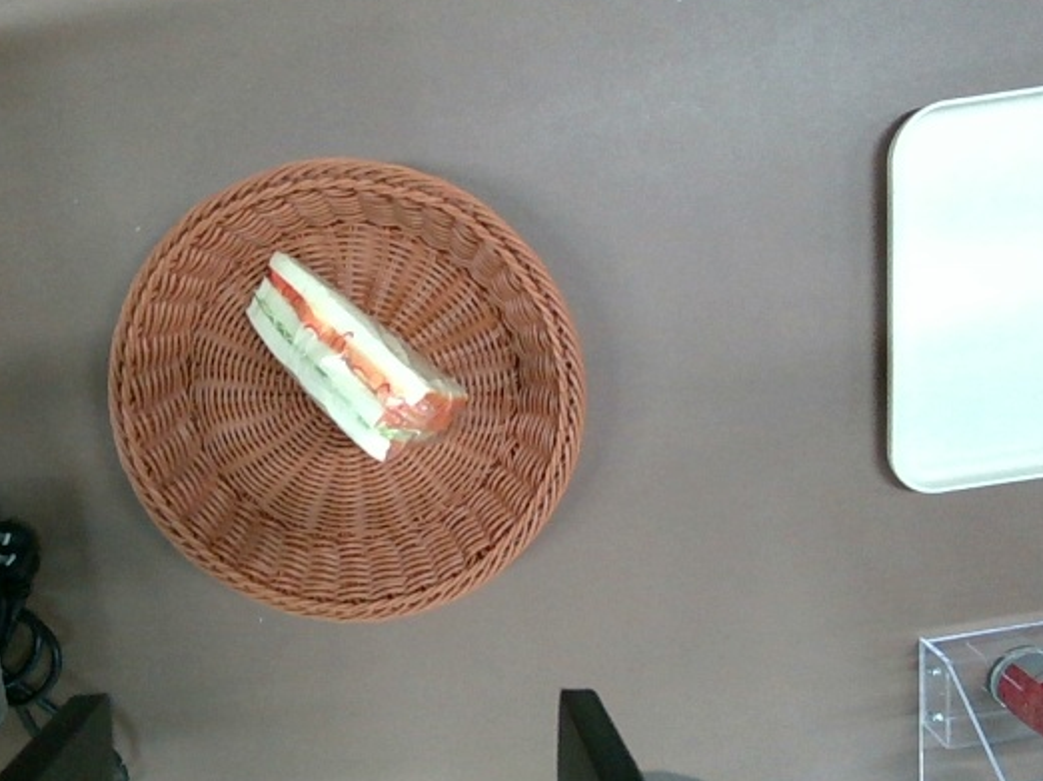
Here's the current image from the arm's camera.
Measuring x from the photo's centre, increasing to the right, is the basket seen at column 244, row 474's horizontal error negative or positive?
negative
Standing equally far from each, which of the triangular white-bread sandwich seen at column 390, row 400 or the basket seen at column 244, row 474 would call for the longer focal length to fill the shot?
the triangular white-bread sandwich
